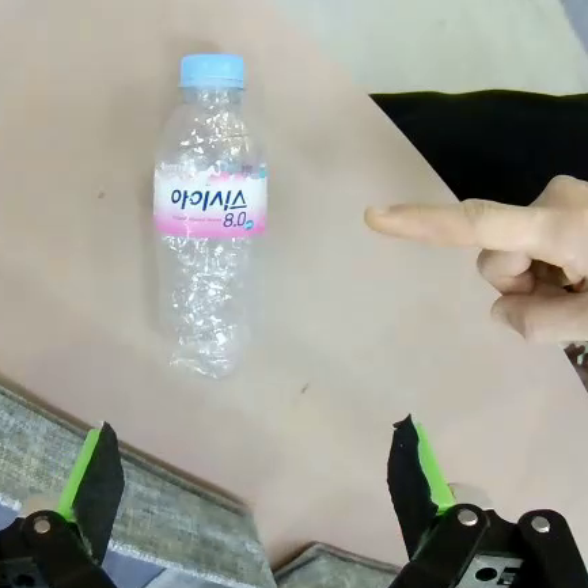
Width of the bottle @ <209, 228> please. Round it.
6 centimetres
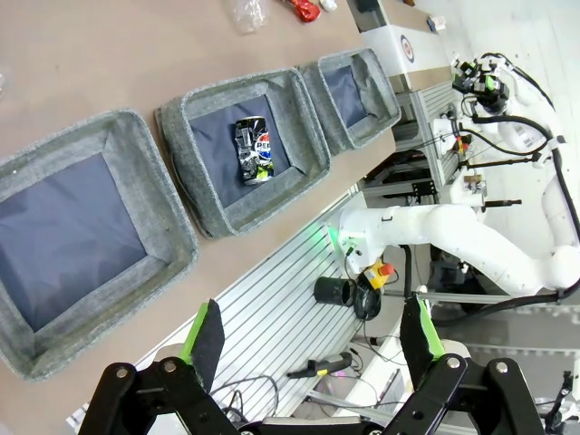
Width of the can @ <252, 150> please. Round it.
6 centimetres
